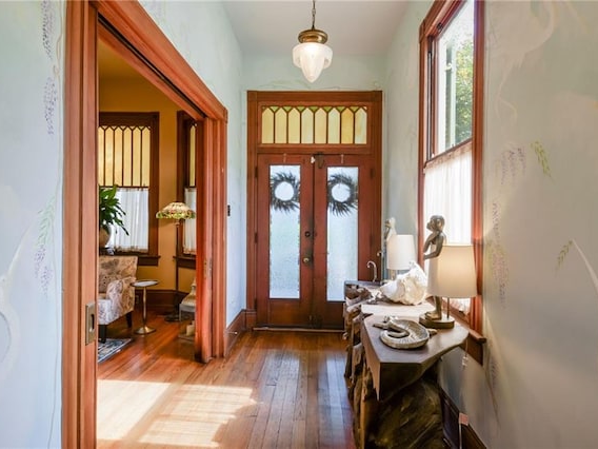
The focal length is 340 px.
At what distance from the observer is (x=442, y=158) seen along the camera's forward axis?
7.71 ft

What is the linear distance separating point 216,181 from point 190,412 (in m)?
1.93

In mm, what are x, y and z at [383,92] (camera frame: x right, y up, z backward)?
(1046, 1629, -4221)

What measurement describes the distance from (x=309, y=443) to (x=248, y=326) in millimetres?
2285

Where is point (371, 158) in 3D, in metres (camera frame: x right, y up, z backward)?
(0.89, 0.81, -4.23)

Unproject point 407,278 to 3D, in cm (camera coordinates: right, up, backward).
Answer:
(75, -37, -234)

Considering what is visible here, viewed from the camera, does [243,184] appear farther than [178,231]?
No

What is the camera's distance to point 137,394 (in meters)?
2.72

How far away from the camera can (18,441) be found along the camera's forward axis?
3.42ft

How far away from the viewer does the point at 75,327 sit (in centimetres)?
127

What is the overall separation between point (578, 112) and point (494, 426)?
1.40 meters

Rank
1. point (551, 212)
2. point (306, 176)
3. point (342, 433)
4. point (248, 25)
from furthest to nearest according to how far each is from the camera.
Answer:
point (306, 176) > point (248, 25) > point (342, 433) > point (551, 212)

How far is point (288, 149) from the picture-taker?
168 inches

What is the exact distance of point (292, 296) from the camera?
14.2 feet

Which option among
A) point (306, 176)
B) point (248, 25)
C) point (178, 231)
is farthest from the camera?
point (178, 231)

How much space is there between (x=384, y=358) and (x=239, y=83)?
3.69 metres

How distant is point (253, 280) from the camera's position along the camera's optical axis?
4305mm

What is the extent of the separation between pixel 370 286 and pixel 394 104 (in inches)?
80.2

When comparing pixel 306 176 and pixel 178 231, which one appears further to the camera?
pixel 178 231

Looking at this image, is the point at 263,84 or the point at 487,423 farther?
the point at 263,84

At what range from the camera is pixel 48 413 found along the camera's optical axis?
116cm

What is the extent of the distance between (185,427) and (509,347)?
201 centimetres

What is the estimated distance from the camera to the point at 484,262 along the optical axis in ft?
5.64
